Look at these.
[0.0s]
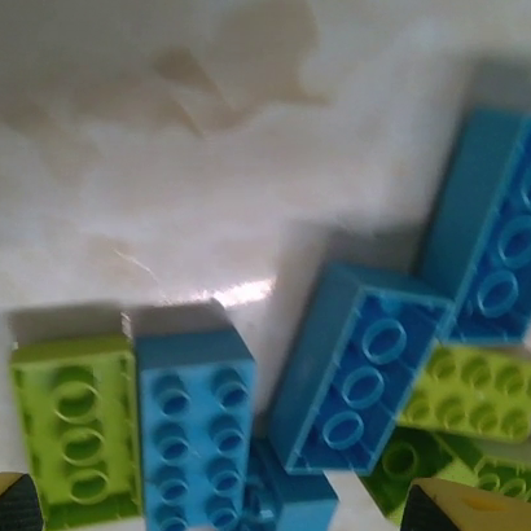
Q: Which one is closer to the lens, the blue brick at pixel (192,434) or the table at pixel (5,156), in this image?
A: table
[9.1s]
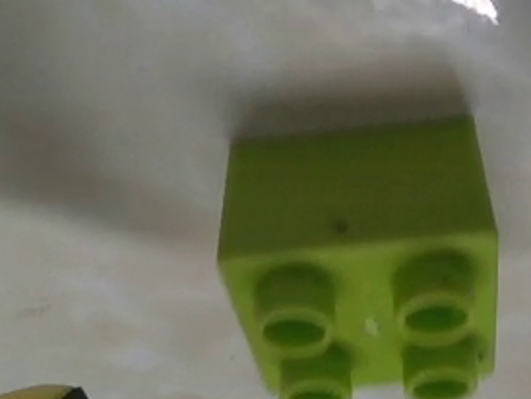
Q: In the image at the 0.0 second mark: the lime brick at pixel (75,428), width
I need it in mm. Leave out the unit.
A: 31
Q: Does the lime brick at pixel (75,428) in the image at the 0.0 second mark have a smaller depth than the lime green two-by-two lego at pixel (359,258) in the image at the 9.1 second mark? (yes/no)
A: No.
